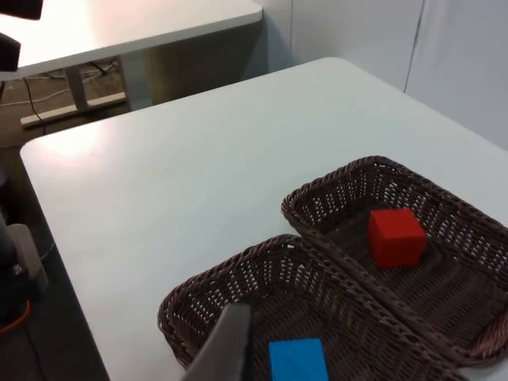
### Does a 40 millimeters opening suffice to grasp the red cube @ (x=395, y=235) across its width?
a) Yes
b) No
b

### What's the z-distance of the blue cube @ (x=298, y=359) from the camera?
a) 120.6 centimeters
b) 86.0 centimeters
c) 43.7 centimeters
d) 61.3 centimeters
c

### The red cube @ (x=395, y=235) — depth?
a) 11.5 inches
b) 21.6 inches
b

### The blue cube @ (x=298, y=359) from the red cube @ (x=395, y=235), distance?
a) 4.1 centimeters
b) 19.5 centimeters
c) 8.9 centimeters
b

